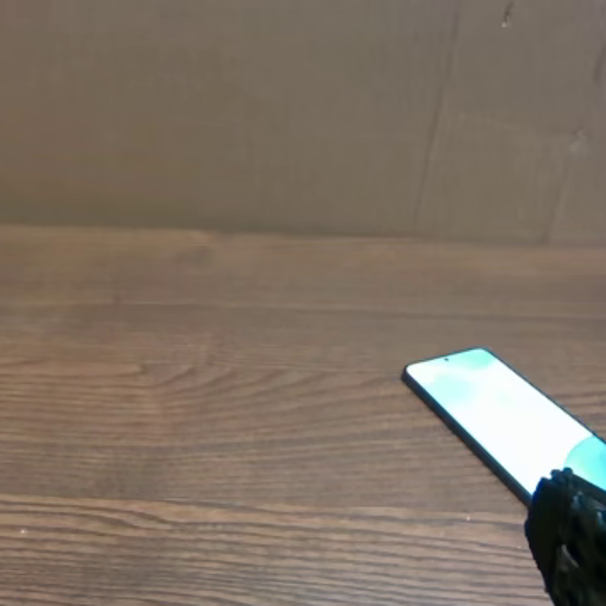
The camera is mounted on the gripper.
What is the projected distance from the fingertips to the phone seen at column 518, row 429 along the approach direction? Roughly is fine. Tell me briefly. 8 inches.
Whether the phone seen at column 518, row 429 is to the gripper's right. Yes
